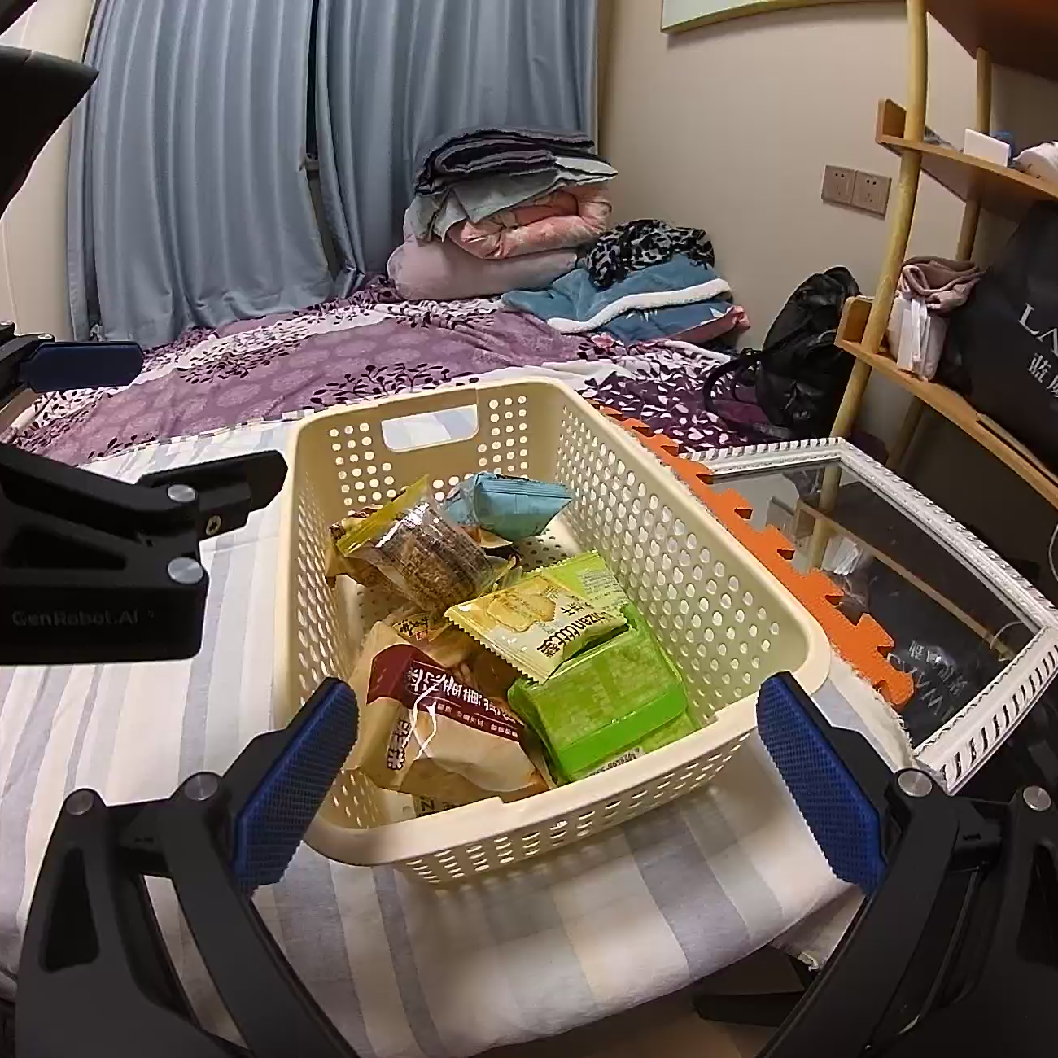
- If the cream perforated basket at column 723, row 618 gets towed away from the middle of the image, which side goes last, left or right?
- Left
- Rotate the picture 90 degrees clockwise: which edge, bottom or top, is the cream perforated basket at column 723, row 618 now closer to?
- Bottom
